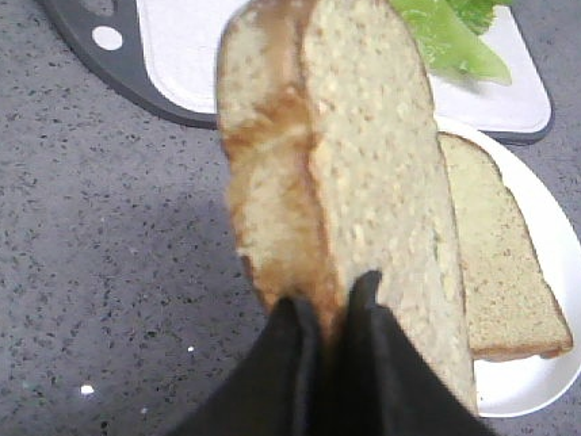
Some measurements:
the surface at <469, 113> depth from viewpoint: 44.5 cm
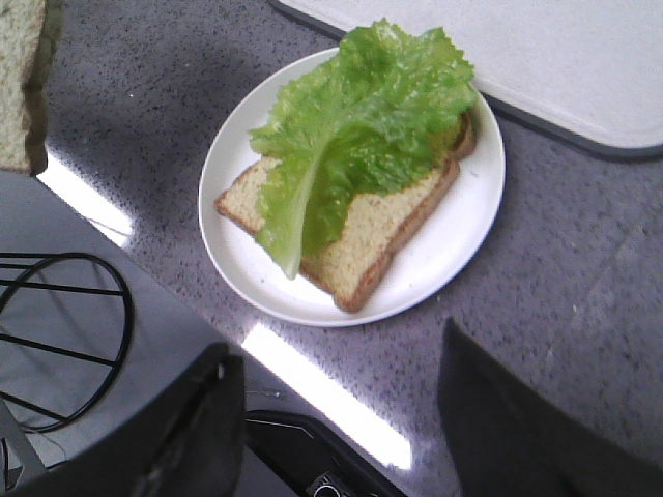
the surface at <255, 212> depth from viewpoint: 30.8 cm
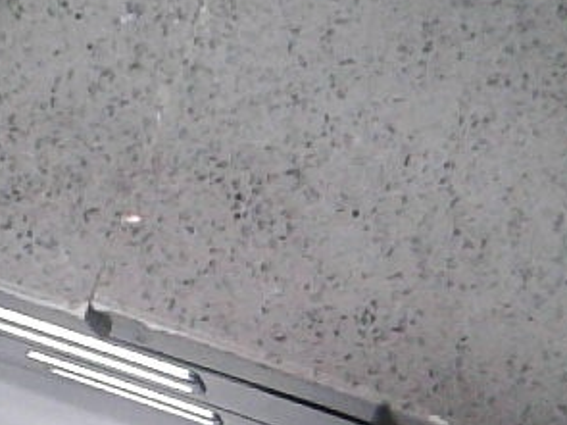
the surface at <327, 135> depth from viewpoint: 26.8 cm
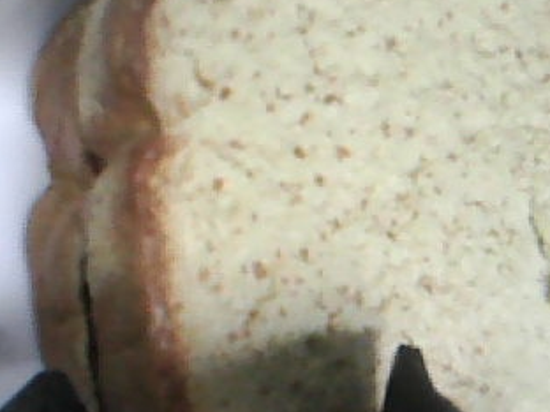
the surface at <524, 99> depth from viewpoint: 15.5 cm
